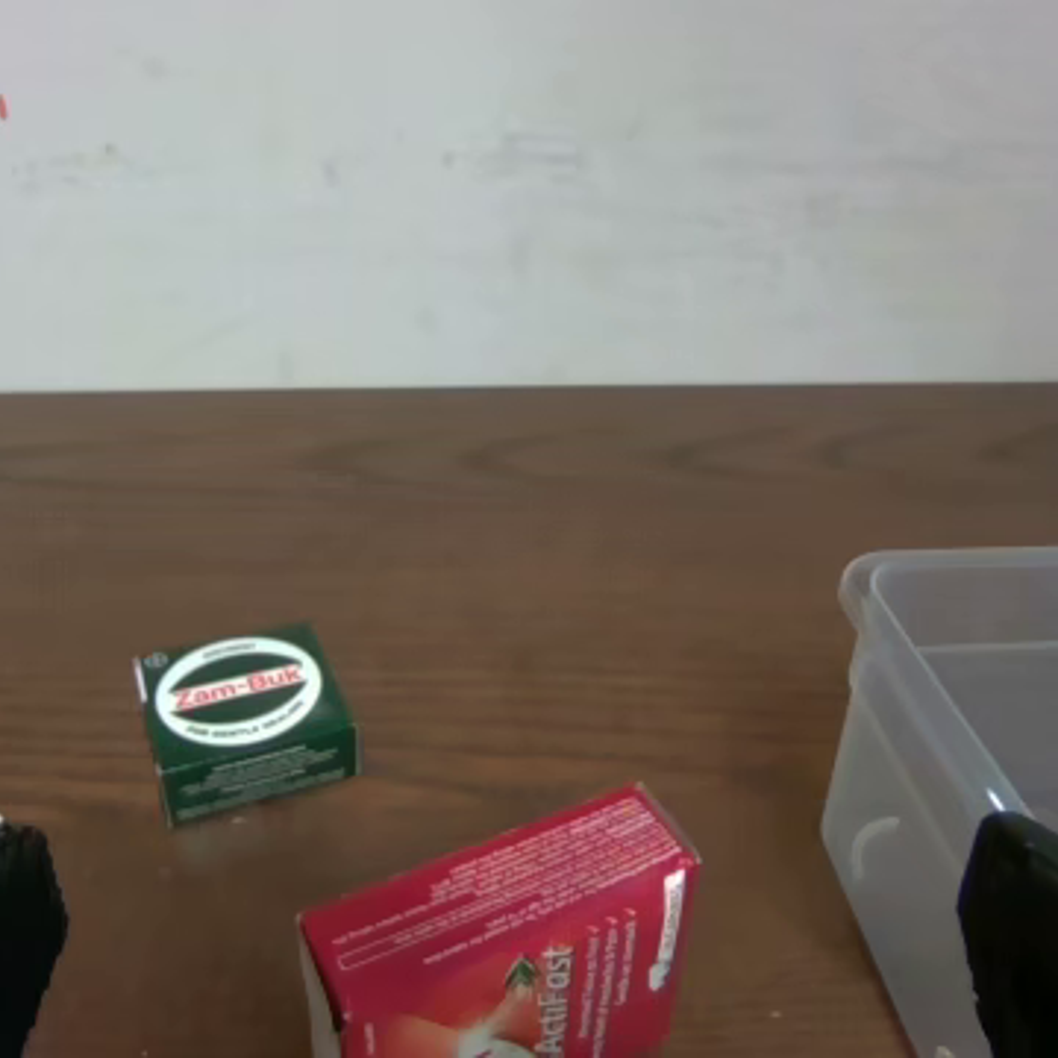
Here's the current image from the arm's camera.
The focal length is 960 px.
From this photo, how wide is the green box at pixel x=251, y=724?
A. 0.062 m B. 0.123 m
A
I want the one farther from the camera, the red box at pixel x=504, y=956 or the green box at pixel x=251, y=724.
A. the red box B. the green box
B
